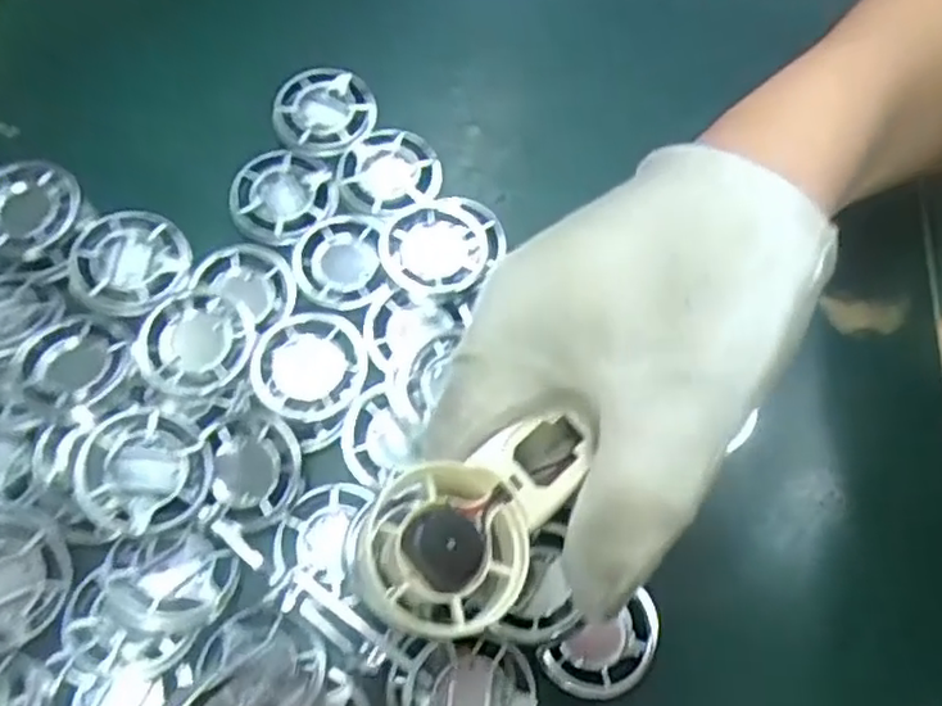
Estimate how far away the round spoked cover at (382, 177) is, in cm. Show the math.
Edges: (335, 172), (443, 172)
Real span ≈ 4.1 cm
Apparent span = 443 − 335 = 108 px
Focal length ≈ 830 px
Distance = focal length × real span ÷ apparent span = 830 × 4.1 ÷ 108 = 31.5 cm
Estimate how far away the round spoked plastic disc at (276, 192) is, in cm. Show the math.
Edges: (228, 197), (339, 197)
Real span ≈ 4.2 cm
Apparent span = 339 − 228 = 111 px
Distance = focal length × real span ÷ apparent span = 830 × 4.2 ÷ 111 = 31.4 cm
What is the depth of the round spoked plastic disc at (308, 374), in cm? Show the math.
Edges: (250, 367), (368, 367)
Real span ≈ 4.0 cm
Apparent span = 368 − 250 = 118 px
Distance = focal length × real span ÷ apparent span = 830 × 4.0 ÷ 118 = 28.1 cm
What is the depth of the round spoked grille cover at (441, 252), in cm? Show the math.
Edges: (378, 245), (505, 245)
Real span ≈ 4.6 cm
Apparent span = 505 − 378 = 127 px
Distance = focal length × real span ÷ apparent span = 830 × 4.6 ÷ 127 = 30.1 cm
